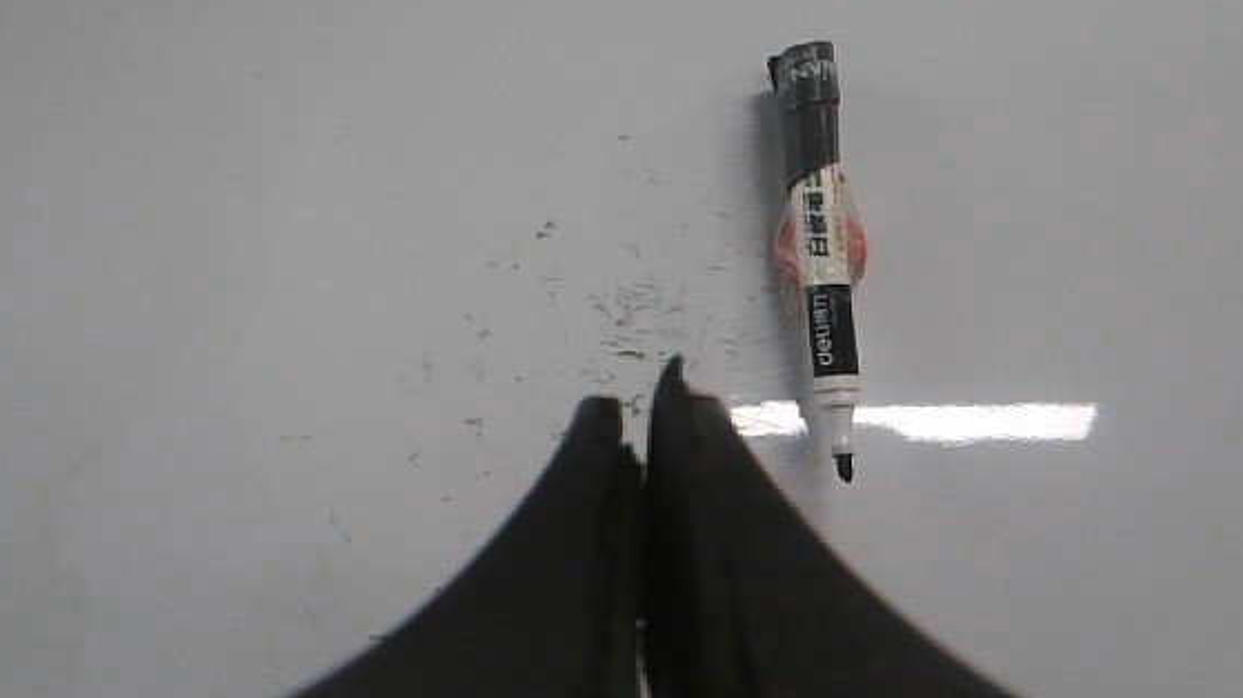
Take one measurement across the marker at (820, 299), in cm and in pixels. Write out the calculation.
Real size: about 13.2 cm
Edges: (814, 43), (824, 454)
Size in the image = sqrt((824 - 814)^2 + (454 - 43)^2) = 411 px
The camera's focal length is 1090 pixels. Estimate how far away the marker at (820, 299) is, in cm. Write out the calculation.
Depth = focal length * real size / size in the image = 1090 * 13.2 / 411 = 35.0 cm
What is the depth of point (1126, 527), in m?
0.34
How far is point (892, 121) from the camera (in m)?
0.37
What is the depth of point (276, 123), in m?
0.38
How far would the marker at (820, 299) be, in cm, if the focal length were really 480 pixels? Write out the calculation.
Depth = focal length * real size / size in the image = 480 * 13.2 / 411 = 15.4 cm
